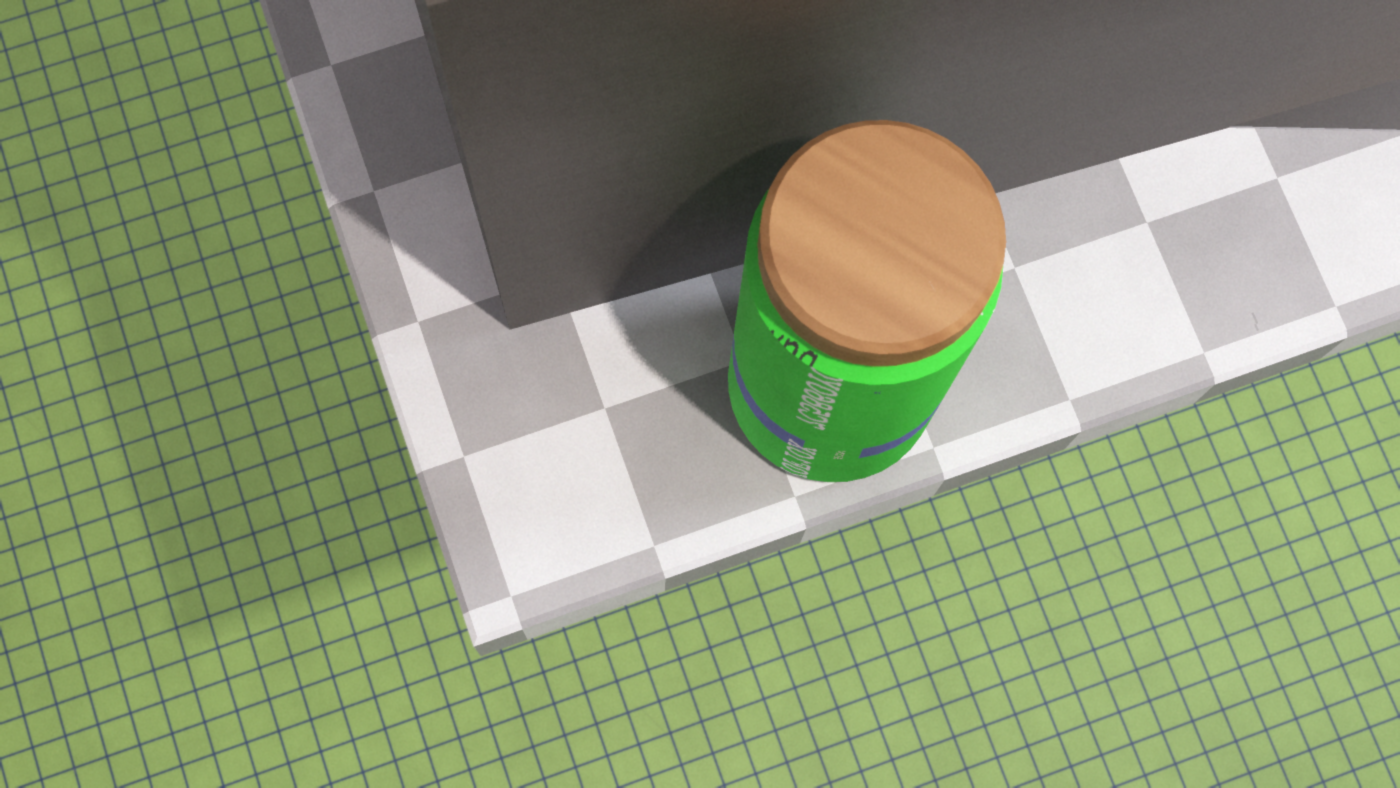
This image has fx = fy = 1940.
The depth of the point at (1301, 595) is 152.1cm.
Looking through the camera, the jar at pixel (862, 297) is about 44.2cm away.
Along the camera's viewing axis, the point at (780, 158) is 50.9cm out.
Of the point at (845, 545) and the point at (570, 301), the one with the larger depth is the point at (845, 545).
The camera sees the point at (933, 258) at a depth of 44.4cm.
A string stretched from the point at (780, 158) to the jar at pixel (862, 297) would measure 8.0cm.
